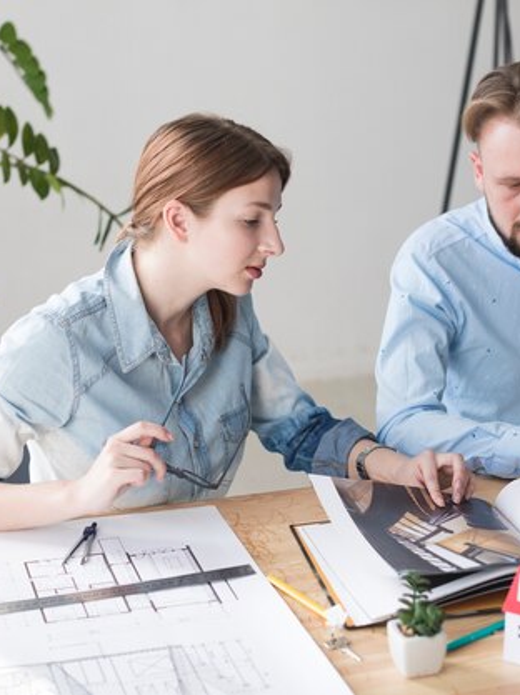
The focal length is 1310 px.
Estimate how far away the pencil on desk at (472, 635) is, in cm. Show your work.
Edge pixels: (446, 648), (504, 623)
Real size ≈ 6.5 cm
Apparent size = √((504 − 446)² + (648 − 623)²) = 63 px
Depth = focal length × real size ÷ apparent size = 1310 × 6.5 ÷ 63 = 135.2 cm
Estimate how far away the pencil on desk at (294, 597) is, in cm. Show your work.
Edge pixels: (267, 578), (326, 615)
Real size ≈ 7.6 cm
Apparent size = √((326 − 267)² + (615 − 578)²) = 70 px
Depth = focal length × real size ÷ apparent size = 1310 × 7.6 ÷ 70 = 142.2 cm
